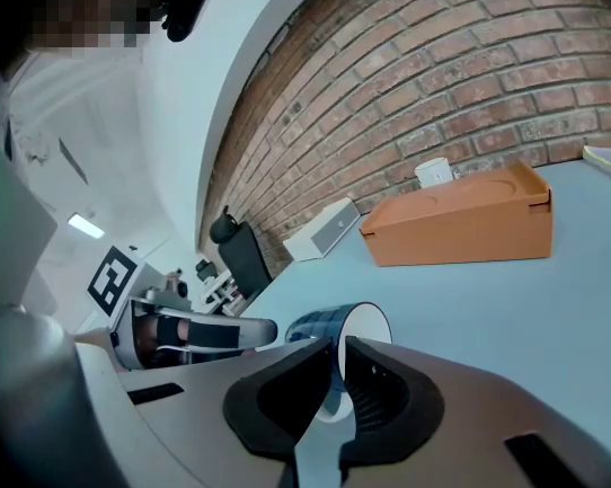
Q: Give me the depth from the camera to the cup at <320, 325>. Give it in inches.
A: Roughly 5.0 in
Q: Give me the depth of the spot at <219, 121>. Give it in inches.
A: Roughly 25.6 in
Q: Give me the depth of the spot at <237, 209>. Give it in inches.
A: Roughly 49.0 in
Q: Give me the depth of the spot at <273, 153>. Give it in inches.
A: Roughly 27.5 in
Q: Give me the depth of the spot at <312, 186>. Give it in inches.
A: Roughly 26.2 in
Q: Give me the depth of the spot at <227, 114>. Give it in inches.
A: Roughly 25.1 in
